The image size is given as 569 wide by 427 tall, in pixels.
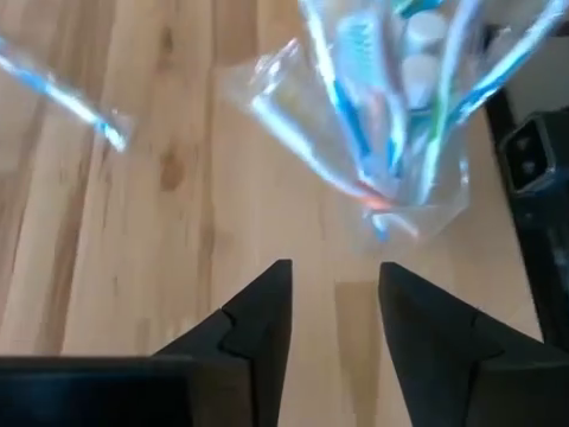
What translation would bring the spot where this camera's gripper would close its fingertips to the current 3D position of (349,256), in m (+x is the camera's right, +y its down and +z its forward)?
(0.031, 0.010, 0.160)

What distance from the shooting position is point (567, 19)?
1.398m

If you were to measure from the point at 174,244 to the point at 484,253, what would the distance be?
0.724 ft

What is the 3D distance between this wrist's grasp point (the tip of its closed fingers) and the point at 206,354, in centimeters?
5.5

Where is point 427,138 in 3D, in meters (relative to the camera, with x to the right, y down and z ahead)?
(0.082, -0.043, 0.217)

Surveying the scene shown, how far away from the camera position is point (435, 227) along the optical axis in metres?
0.274

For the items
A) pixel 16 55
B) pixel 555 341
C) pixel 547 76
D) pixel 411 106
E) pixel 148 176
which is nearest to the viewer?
pixel 411 106

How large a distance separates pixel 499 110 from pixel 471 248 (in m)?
0.122

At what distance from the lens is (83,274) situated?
0.898 ft

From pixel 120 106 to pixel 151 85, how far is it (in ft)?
0.101

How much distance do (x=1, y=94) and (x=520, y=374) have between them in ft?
1.354

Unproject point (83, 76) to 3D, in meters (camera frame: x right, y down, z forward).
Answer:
(-0.173, -0.118, 0.337)

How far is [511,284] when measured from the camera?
0.256 meters

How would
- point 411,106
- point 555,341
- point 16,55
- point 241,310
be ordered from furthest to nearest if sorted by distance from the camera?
point 16,55 → point 555,341 → point 411,106 → point 241,310

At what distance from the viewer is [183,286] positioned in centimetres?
26.7

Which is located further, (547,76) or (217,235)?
(547,76)

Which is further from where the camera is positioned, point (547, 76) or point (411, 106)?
point (547, 76)

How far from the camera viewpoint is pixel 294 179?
29.2 centimetres

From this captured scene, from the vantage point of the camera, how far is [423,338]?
0.241 feet

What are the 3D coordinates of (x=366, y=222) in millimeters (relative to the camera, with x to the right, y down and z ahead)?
(60, 6, 277)

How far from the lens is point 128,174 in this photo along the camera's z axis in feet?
0.986

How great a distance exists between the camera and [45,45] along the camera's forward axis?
13.84 inches

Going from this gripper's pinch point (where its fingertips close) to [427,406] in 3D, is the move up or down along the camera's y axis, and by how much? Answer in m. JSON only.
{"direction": "down", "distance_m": 0.018}

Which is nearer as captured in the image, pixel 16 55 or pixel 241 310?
pixel 241 310

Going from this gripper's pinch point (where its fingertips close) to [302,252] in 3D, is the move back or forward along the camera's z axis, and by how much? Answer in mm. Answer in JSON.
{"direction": "forward", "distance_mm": 163}

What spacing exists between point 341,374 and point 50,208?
24.3 centimetres

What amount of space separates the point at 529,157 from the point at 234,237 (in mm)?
211
